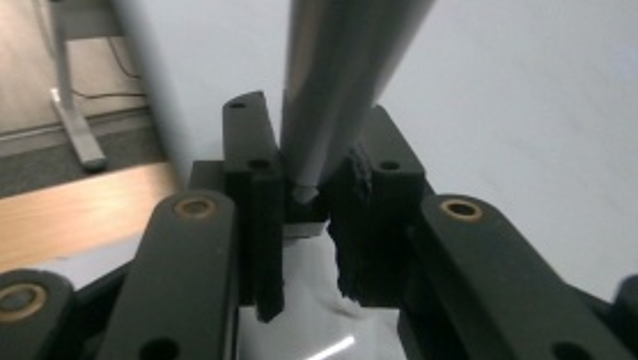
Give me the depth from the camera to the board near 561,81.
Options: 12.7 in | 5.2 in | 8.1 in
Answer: 8.1 in
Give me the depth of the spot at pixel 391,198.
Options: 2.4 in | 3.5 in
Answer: 3.5 in
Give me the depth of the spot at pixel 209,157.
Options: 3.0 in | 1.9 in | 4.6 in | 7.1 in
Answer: 4.6 in
